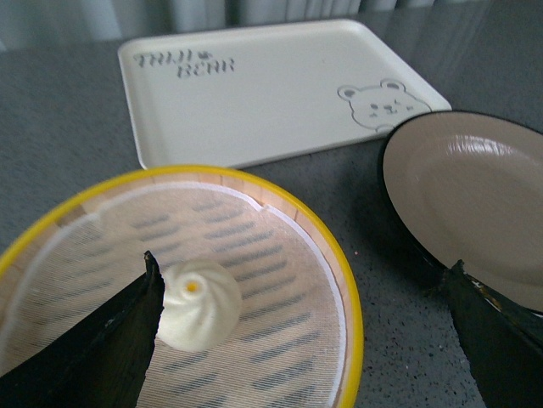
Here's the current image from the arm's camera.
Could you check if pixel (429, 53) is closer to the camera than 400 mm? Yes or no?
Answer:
No
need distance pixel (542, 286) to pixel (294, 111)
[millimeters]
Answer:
294 mm
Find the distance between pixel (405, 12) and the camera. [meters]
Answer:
0.628 m
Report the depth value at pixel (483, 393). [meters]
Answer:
0.085 m
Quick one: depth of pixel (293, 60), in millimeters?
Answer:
494 mm
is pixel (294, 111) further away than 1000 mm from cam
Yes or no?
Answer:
No
